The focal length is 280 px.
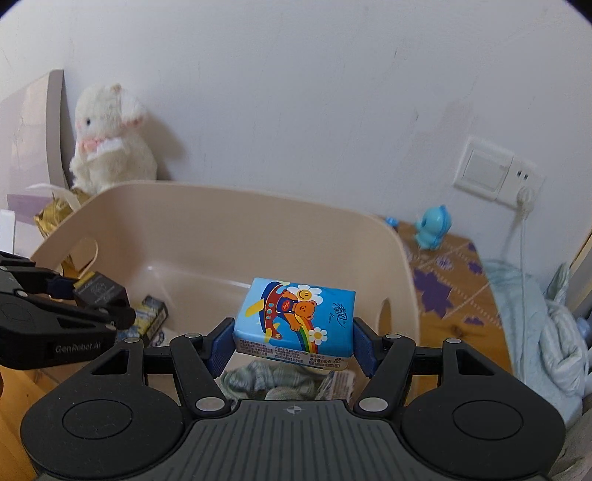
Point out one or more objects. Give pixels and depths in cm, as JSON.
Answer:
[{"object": "wall socket", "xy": [496, 170], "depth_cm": 33.7}, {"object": "blue toy", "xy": [433, 226], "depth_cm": 36.5}, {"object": "blue tissue pack", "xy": [296, 318], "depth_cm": 13.2}]

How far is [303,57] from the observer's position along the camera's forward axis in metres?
0.304

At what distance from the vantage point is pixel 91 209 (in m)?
0.220

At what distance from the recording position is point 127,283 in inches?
11.24

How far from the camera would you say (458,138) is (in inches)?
12.97

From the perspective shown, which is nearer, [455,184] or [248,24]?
[248,24]

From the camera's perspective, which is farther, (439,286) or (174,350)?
(439,286)

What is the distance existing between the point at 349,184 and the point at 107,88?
1.394ft

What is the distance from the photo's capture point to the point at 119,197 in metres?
0.244

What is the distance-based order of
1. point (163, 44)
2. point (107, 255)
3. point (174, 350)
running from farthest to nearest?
point (163, 44), point (107, 255), point (174, 350)

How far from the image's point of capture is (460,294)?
0.327 m

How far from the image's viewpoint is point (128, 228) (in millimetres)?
271

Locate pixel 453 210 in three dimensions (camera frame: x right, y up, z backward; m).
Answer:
(0.265, 0.083, -0.408)

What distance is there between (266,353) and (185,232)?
0.192 metres

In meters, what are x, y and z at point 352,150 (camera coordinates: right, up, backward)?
(0.084, 0.163, -0.385)

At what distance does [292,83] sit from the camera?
1.092 ft

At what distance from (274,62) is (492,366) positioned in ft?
1.339

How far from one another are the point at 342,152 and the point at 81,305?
381 mm
